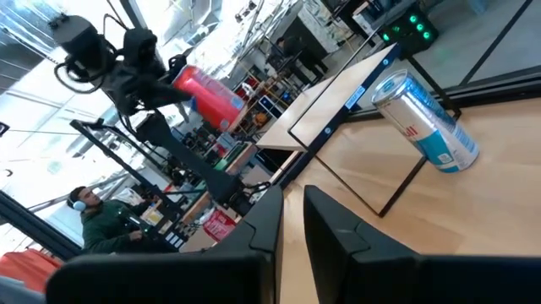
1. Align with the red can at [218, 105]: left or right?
From what I can see, left.
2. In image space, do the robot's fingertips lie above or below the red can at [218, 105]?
In the picture, the robot's fingertips are below the red can at [218, 105].
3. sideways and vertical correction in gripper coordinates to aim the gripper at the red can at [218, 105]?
The gripper should go 0.095 metres to the left and 0.033 metres down.
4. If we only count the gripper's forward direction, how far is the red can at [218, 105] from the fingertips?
Looks like 0.354 metres.
